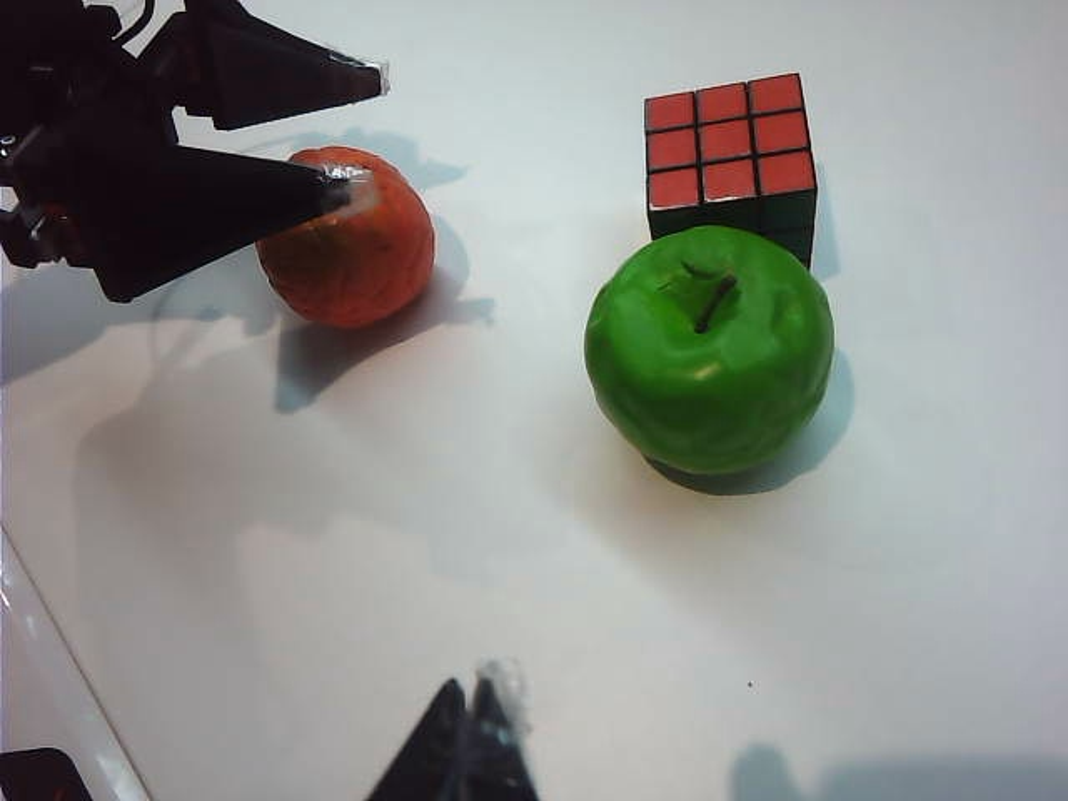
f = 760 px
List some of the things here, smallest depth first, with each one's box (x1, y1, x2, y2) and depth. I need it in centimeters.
1. green apple: [584, 225, 834, 476]; 22.3 cm
2. red Rubik's cube: [646, 73, 816, 265]; 26.7 cm
3. orange fruit: [257, 147, 434, 327]; 29.2 cm

